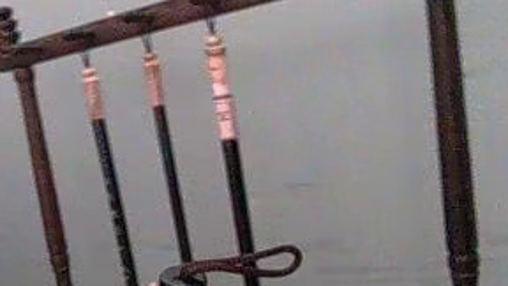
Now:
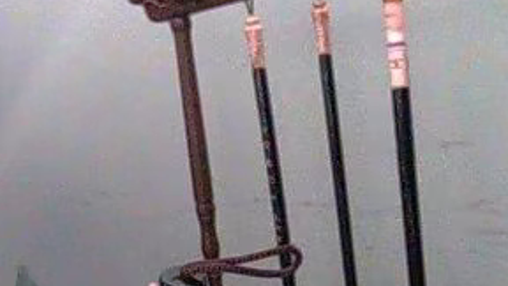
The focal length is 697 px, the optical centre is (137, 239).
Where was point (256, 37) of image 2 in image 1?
[94, 89]
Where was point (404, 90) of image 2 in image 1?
[233, 142]
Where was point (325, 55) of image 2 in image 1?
[159, 107]
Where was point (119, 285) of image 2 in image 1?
out of view
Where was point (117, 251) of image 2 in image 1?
out of view
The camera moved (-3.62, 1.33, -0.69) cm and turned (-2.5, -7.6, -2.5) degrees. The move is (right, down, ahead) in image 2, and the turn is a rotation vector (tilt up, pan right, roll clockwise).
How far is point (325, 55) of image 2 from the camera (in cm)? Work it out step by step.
Same point in image 1: (159, 107)
Lens distortion: small
With the camera's turn undone = (159, 107) rotated by (2.5, 7.6, 2.5) degrees = (260, 76)
Parallax in x = 260 - 325 = -65 px
Pixels from centre = 260 - 137 = 123 px
Depth = (focal length * move right - pixels from centre * move ahead) / parallax = (697 * (-3.62) - 123 * (-0.69)) / (-65) = (-2523.14 - (-84.87)) / (-65) = -2438.27 / (-65) = 37.5 cm
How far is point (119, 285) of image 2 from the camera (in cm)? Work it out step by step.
Same point in image 1: out of view, so can't triangulate
Depth ≈ 79.6 cm
